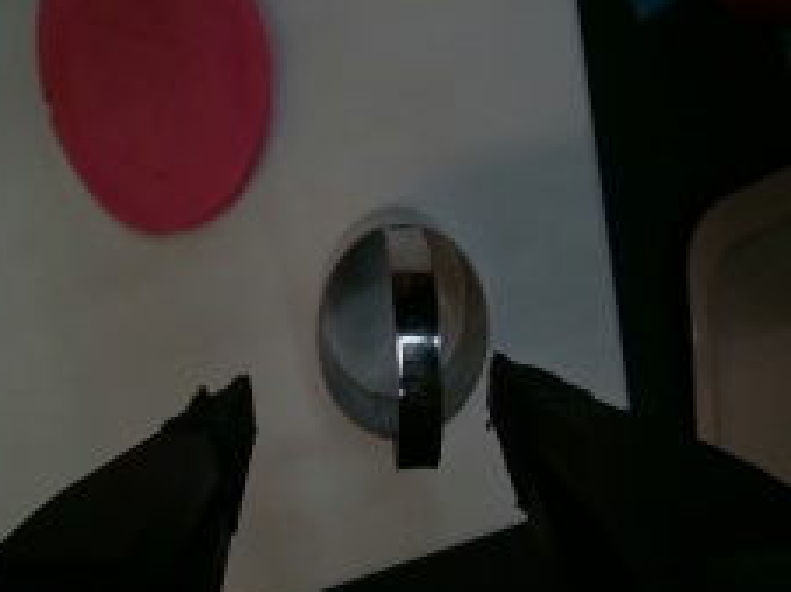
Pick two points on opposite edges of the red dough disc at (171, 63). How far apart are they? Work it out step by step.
True size ≈ 7.9 cm
Endpoints: (45, 89), (268, 44)
Apparent size = √((268 - 45)² + (89 - 44)²) = 227 px
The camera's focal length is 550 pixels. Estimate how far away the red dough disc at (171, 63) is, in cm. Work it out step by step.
Distance from the camera = focal length × true size / apparent size = 550 × 7.9 / 227 = 19.1 cm
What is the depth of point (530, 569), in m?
0.234
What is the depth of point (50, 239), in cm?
20.4
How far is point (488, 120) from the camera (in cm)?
19.7
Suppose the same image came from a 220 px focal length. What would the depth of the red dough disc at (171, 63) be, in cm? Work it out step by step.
Distance from the camera = focal length × true size / apparent size = 220 × 7.9 / 227 = 7.7 cm
